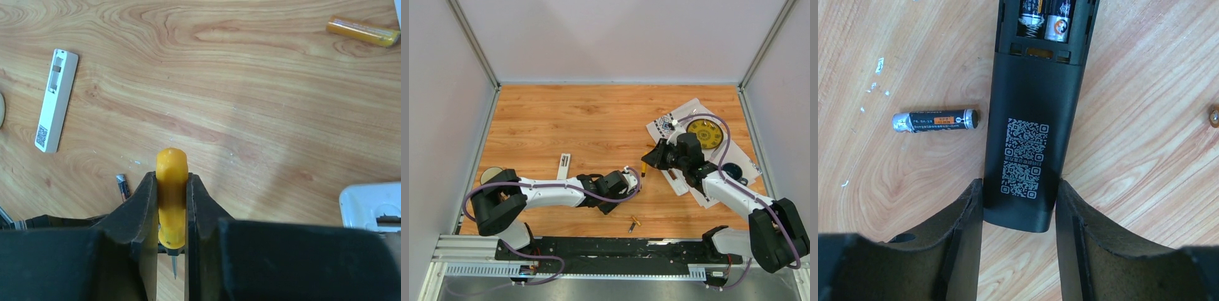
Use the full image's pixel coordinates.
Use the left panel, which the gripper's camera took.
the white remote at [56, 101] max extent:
0.147 meters
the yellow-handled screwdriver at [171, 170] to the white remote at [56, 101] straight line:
0.312 meters
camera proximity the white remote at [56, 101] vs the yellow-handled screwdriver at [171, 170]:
the yellow-handled screwdriver
